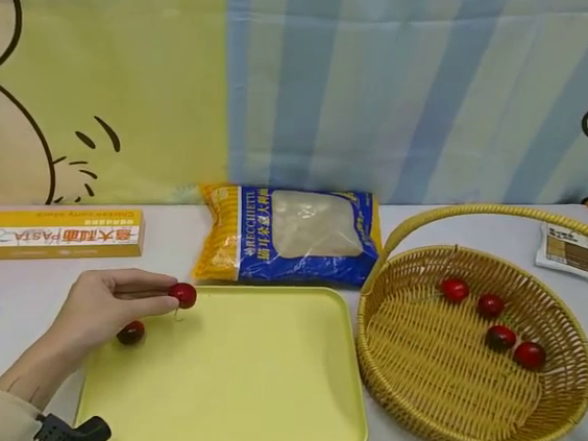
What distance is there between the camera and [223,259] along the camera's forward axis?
0.614m

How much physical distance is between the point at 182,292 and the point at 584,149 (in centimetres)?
62.4

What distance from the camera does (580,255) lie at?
2.413 ft

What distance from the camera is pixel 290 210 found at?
26.82 inches

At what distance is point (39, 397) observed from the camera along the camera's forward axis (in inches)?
16.52

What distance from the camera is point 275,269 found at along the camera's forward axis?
0.627 metres

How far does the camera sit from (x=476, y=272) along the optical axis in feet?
2.093

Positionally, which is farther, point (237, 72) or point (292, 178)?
point (292, 178)

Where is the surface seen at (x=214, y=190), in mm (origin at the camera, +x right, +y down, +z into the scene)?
(-116, -49, 703)

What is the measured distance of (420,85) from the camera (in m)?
0.596

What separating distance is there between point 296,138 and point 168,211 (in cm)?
21.6

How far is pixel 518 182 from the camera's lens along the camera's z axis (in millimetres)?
774

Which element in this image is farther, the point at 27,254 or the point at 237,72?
the point at 27,254

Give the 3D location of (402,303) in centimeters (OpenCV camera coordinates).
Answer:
(13.9, 11.8, 64.0)

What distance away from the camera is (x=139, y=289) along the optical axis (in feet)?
1.688

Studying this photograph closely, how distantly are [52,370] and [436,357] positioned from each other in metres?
0.424

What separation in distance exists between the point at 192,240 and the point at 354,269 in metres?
0.229

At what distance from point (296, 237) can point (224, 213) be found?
0.344ft

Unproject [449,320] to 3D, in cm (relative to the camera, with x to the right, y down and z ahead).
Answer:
(19.6, 14.0, 63.6)

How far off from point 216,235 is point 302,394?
0.795 feet
